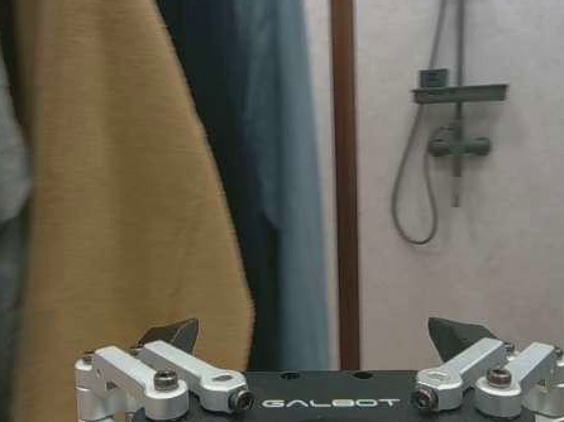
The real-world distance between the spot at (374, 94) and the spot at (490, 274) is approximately 71.6 centimeters.
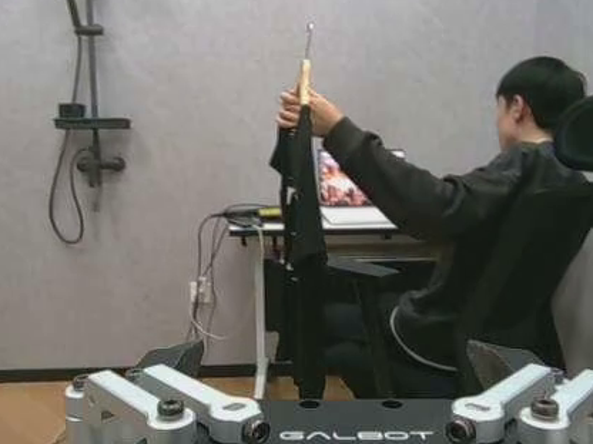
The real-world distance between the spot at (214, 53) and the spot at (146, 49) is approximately 27.3 centimeters.
